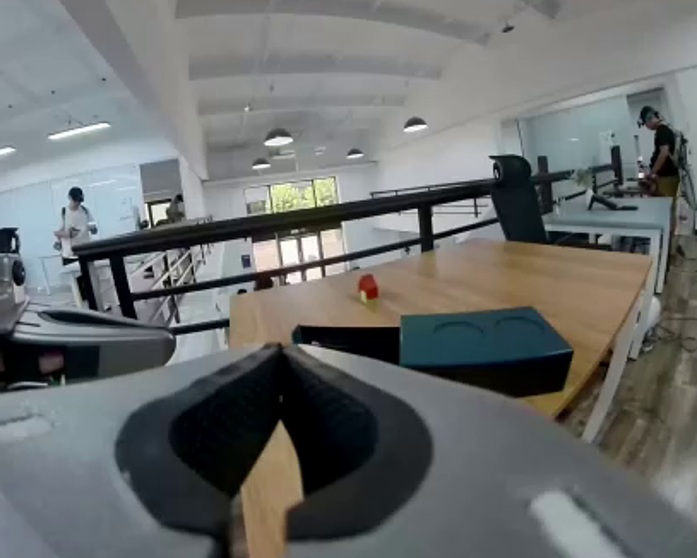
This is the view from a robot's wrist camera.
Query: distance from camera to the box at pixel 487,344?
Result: I'd estimate 38.1 cm.
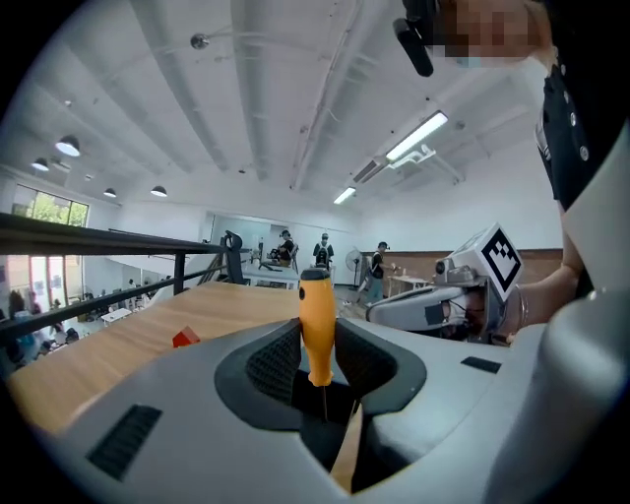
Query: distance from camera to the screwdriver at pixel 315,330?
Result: I'd estimate 9.3 cm.
